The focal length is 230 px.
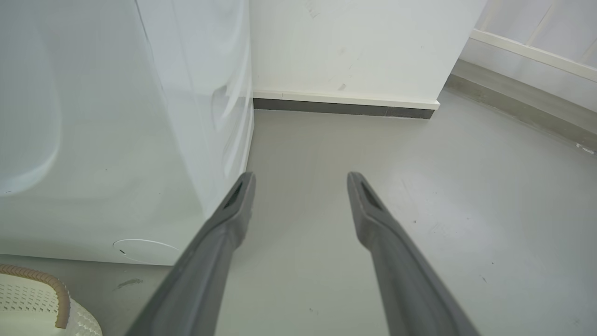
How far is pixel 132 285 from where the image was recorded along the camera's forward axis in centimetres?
41.3

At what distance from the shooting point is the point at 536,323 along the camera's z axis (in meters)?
0.412

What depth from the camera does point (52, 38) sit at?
0.139 metres

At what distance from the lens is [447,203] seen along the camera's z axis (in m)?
0.608

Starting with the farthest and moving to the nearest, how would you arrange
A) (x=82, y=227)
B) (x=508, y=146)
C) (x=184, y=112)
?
(x=508, y=146)
(x=82, y=227)
(x=184, y=112)

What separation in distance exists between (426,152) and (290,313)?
0.635m

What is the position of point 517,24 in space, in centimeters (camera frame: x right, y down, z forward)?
(98.1, -62.9, 96.2)

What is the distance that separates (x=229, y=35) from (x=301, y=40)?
38.0cm

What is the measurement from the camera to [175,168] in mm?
229

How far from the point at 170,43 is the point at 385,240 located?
20.3cm

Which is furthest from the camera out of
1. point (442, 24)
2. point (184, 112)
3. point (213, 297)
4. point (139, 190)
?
point (442, 24)

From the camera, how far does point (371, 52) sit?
71.2 centimetres

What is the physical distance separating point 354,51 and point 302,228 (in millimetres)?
559

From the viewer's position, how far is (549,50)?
91.1 centimetres

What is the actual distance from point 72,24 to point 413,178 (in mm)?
726

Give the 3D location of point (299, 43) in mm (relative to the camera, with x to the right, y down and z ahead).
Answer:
(8, -376, 702)

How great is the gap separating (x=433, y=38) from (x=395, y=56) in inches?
4.61

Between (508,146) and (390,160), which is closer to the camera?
(390,160)

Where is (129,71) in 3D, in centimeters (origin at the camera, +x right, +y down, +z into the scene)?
(-11.7, -6.6, 15.7)

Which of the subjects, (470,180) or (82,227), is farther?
(470,180)

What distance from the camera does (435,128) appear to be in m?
0.847

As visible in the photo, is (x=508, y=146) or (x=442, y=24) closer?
(x=442, y=24)

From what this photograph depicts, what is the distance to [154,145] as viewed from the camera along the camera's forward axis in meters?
0.206
